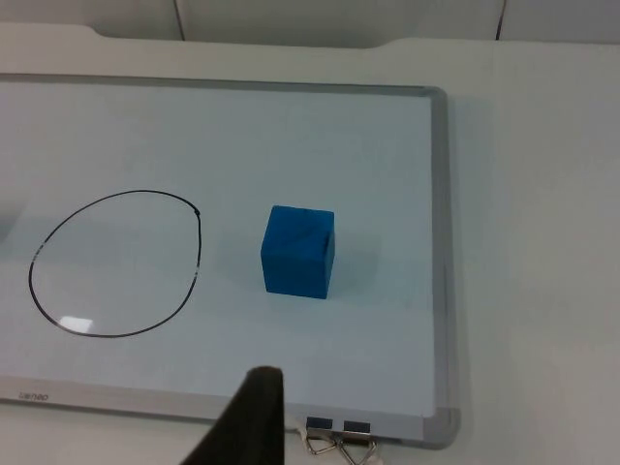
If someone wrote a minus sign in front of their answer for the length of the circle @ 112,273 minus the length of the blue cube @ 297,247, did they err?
yes

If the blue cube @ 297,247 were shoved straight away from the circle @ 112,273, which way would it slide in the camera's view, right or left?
right

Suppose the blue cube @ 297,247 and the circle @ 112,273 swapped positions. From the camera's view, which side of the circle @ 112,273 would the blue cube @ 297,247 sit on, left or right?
left

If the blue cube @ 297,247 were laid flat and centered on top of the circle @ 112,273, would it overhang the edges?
no

